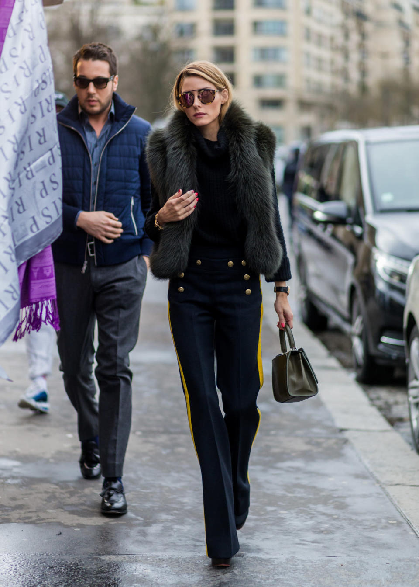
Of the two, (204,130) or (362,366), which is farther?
(362,366)

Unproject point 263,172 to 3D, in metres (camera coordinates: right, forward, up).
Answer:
(0.22, 7.76, 0.48)

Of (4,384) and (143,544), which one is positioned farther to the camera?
(4,384)

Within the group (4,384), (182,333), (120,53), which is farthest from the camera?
(120,53)

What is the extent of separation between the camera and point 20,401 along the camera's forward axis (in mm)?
12669

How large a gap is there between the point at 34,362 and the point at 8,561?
5.33 m

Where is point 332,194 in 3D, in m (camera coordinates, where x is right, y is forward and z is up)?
(1.18, 18.54, 0.94)

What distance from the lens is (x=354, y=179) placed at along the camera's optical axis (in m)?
16.8

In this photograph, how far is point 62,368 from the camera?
31.9 feet

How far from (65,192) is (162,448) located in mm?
2151

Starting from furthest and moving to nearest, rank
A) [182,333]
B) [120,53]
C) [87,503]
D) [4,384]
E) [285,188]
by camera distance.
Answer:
[120,53], [285,188], [4,384], [87,503], [182,333]

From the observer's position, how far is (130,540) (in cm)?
811

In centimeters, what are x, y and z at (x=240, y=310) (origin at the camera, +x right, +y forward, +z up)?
(12, 770, -7)

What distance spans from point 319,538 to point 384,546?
1.06 feet

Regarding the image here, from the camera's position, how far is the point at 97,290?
30.4 feet

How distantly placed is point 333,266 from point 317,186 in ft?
10.8

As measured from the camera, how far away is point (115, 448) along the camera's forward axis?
356 inches

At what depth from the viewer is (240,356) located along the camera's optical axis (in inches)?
305

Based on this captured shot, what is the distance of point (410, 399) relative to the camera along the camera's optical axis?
11616mm

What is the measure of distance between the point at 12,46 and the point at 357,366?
742 cm

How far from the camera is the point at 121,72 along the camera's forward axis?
6381 cm

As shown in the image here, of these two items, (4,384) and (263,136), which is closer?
(263,136)

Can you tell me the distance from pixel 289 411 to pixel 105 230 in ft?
14.0
